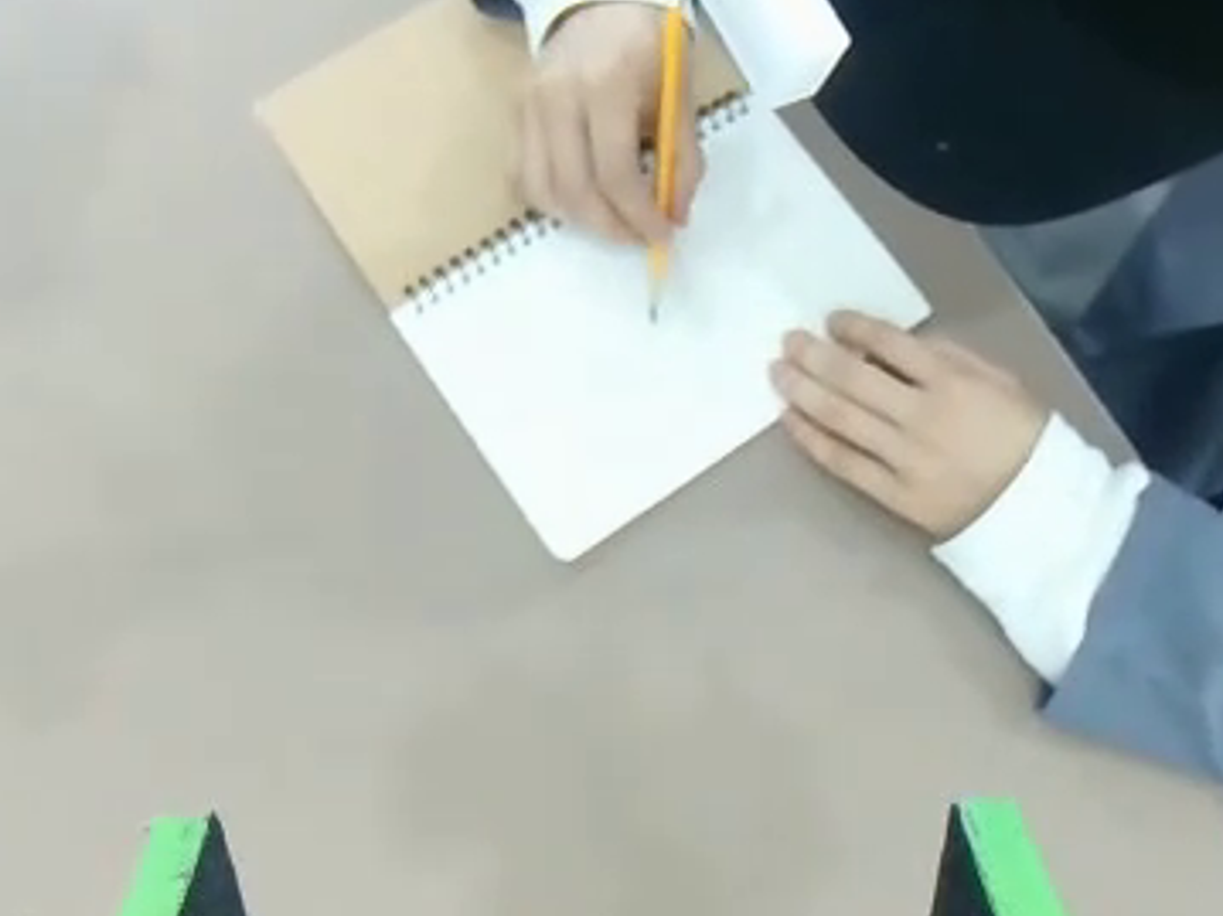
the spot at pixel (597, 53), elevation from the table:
0.080 m
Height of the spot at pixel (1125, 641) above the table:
0.042 m
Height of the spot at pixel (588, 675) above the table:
0.000 m
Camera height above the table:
0.531 m
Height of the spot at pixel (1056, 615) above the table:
0.037 m
